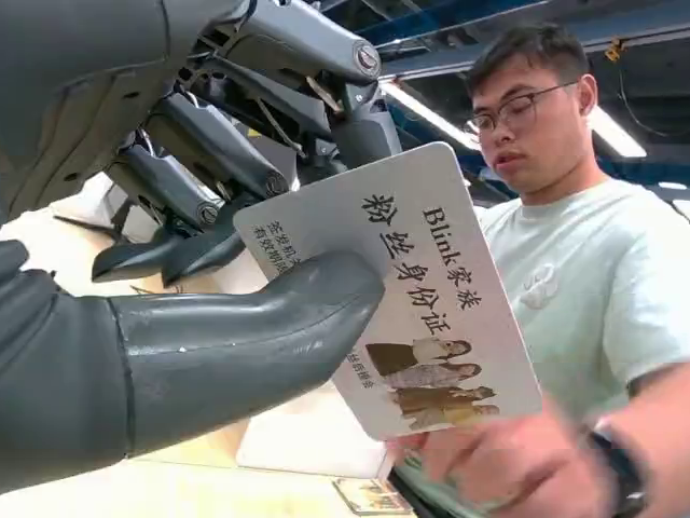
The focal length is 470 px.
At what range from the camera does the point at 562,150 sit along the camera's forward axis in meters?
0.658

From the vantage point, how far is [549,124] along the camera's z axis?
0.641 meters

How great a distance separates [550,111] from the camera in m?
0.634

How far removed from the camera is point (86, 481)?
1.196ft

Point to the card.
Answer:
(427, 292)
